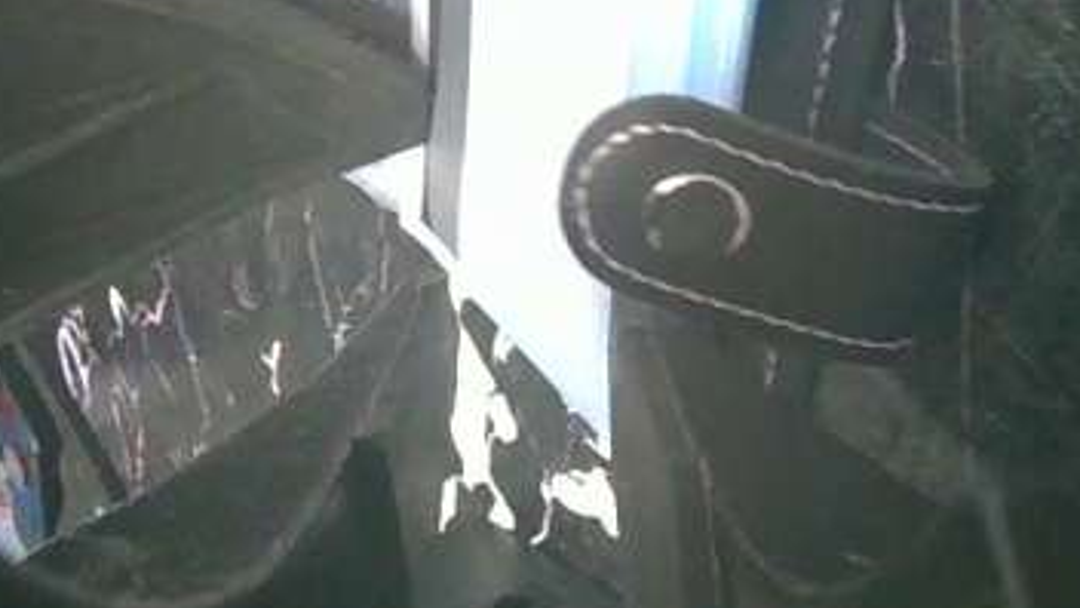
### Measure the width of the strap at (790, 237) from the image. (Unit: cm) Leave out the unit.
2

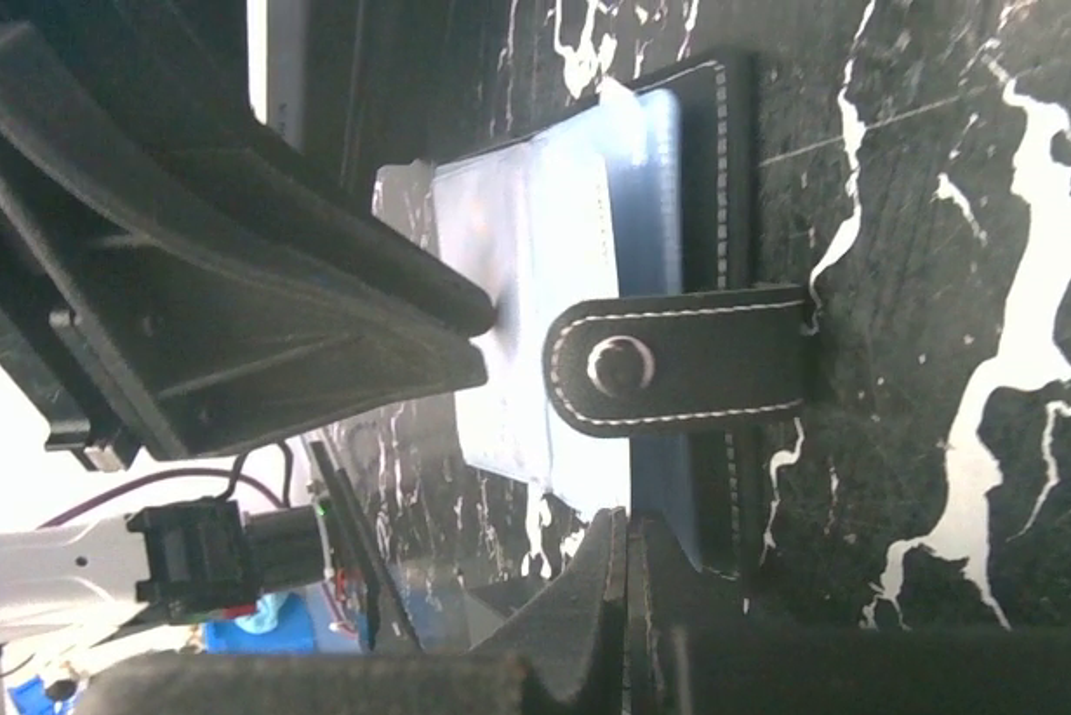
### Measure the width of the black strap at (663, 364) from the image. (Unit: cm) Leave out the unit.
2

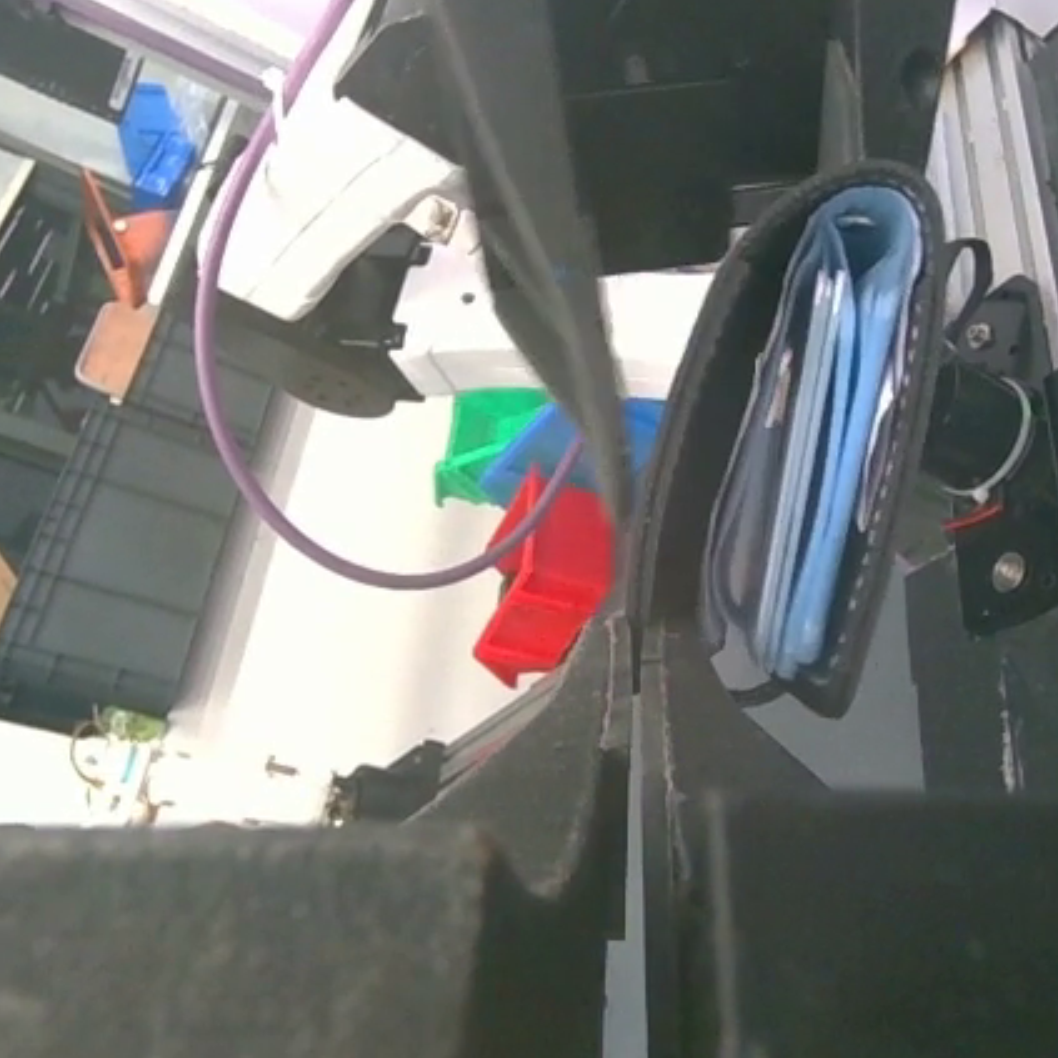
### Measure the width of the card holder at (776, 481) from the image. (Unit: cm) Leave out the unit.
3

